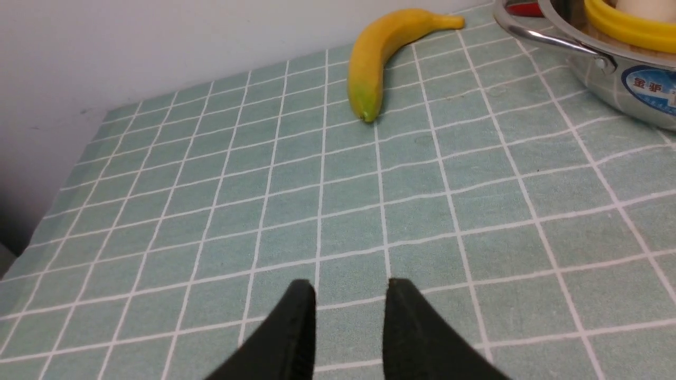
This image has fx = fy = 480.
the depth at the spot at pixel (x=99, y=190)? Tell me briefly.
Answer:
18.2 in, roughly.
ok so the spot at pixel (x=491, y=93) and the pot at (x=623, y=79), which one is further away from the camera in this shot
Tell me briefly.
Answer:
the spot at pixel (x=491, y=93)
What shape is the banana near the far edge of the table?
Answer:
It is long and gently curved, with narrowed ends.
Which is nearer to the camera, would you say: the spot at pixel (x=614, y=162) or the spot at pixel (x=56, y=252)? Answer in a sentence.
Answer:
It looks like the spot at pixel (x=614, y=162) is nearer.
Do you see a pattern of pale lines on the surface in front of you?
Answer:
Yes, a grid of lines.
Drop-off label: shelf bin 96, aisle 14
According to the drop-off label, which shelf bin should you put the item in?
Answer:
The item should go in shelf bin 96.
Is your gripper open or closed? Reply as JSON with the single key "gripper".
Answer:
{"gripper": "open"}
